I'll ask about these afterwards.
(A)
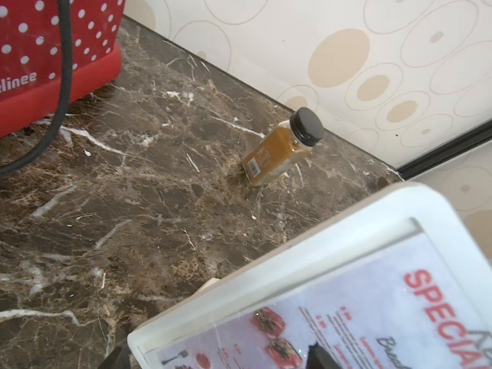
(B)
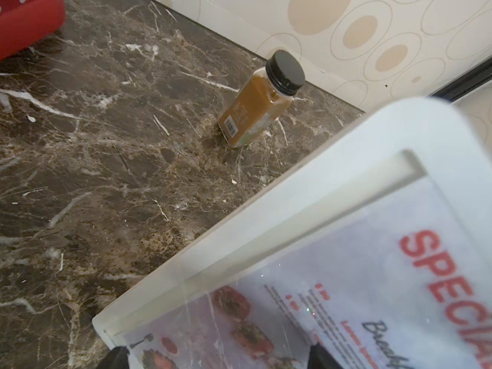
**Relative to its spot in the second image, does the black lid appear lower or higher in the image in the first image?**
Lower.

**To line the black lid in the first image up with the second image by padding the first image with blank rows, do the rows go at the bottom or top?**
Bottom.

